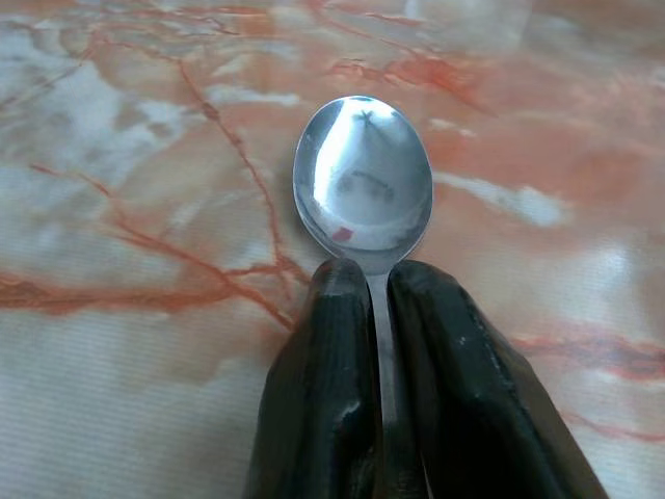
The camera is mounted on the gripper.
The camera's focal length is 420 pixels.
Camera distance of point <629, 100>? Around 17.6 centimetres.
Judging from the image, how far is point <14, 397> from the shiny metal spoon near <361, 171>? Around 10.9 centimetres.
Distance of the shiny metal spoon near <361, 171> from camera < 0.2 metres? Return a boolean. True
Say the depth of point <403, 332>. Around 8.3 centimetres.
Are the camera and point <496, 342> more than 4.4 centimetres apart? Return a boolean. True
